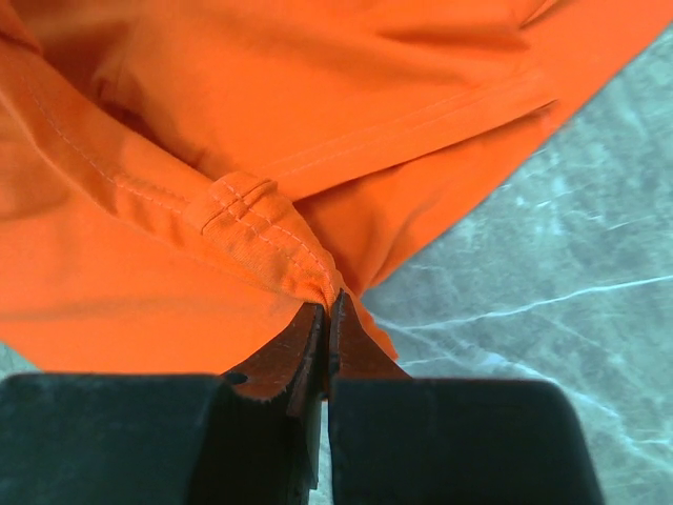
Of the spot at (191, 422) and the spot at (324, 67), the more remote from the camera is the spot at (324, 67).
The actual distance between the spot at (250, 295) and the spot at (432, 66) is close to 12.5 cm.
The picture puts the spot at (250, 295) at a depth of 18.7 cm.
